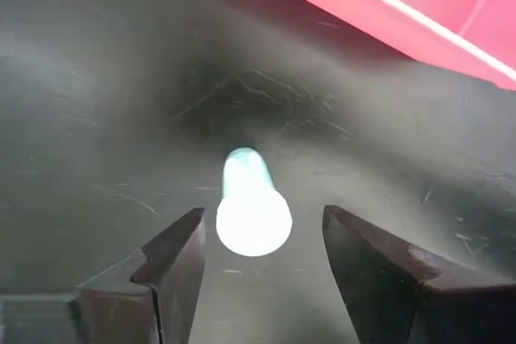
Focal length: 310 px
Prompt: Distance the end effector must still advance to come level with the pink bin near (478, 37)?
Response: 7 cm.

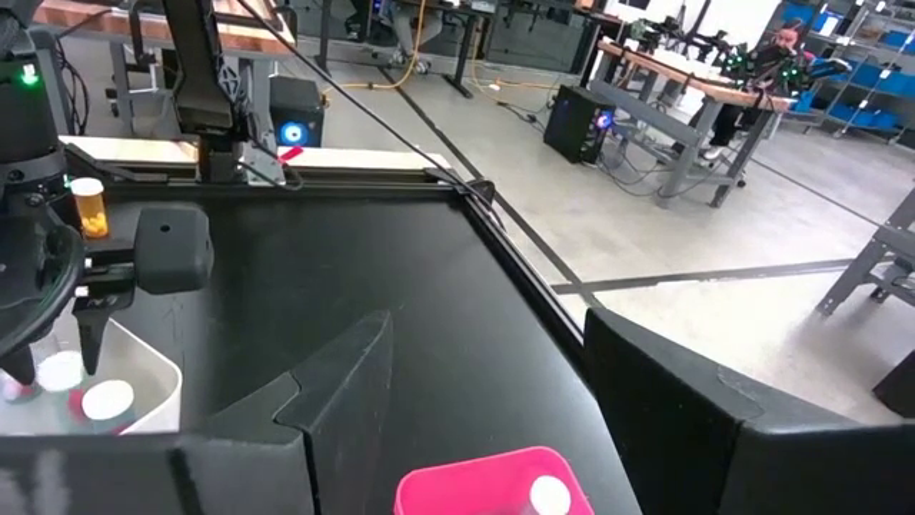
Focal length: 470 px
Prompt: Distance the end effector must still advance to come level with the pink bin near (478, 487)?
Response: 14 cm.

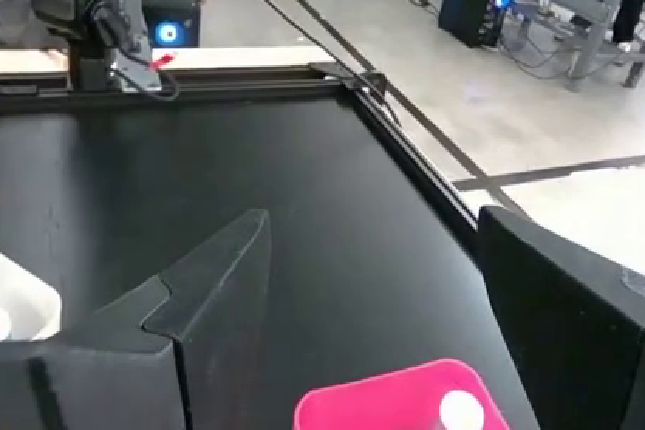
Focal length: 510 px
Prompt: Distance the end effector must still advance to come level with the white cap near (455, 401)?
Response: 14 cm.

